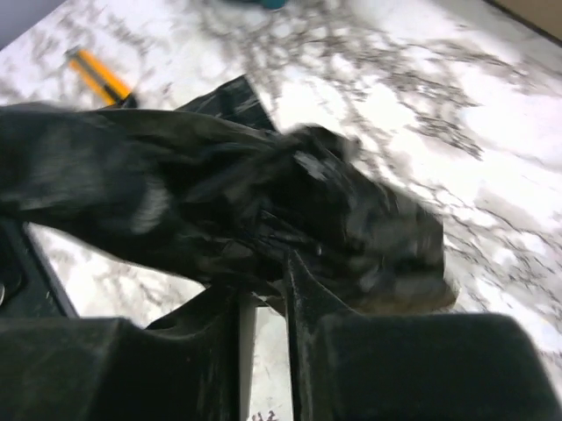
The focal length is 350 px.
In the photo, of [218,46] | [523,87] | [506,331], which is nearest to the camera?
[506,331]

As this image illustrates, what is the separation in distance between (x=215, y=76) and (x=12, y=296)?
31.5 centimetres

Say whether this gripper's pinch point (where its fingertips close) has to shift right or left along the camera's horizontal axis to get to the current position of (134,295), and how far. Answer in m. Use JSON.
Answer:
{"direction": "left", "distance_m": 0.136}

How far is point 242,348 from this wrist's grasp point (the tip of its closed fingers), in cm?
5.8

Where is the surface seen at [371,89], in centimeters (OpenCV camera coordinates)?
(8.9, -12.6, 35.0)

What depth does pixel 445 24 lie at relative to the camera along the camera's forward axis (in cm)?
35.9

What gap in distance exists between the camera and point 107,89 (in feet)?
1.294

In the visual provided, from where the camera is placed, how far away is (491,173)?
0.989 ft

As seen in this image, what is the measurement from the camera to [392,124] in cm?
33.4

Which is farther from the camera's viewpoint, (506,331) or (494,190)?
(494,190)

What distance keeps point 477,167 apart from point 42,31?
0.576 metres

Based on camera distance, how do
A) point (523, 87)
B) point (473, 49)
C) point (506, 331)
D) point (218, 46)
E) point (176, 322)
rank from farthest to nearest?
point (218, 46) → point (473, 49) → point (523, 87) → point (176, 322) → point (506, 331)

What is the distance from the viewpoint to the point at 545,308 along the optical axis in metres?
0.262

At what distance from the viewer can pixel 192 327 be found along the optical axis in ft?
0.230

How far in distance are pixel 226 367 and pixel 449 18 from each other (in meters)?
0.418

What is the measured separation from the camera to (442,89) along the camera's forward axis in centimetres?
33.6

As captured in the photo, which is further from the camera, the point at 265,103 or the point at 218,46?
the point at 218,46

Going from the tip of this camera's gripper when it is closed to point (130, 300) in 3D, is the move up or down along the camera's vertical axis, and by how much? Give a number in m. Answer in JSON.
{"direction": "down", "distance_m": 0.064}

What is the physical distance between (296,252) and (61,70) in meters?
0.464

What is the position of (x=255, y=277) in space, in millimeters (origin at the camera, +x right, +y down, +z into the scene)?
(-10, 24, 130)

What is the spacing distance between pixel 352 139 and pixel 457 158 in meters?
0.097

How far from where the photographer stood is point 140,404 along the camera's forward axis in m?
0.039

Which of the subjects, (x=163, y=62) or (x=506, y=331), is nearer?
(x=506, y=331)

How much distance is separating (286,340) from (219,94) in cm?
26.5

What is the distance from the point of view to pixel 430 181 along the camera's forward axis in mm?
309

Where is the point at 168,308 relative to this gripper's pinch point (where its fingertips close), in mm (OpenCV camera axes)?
(-101, 68, 167)

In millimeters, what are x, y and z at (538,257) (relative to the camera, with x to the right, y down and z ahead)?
(205, 36, 274)
